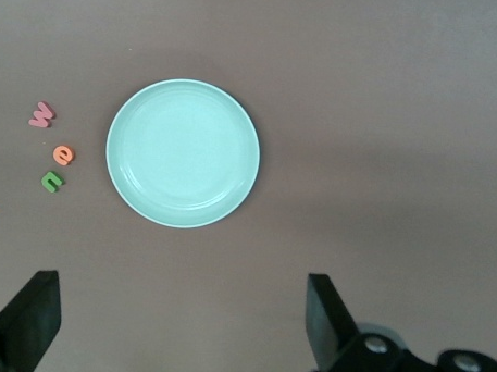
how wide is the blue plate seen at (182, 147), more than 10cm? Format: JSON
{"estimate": true}
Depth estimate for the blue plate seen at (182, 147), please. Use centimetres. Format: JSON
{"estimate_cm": 56.4}
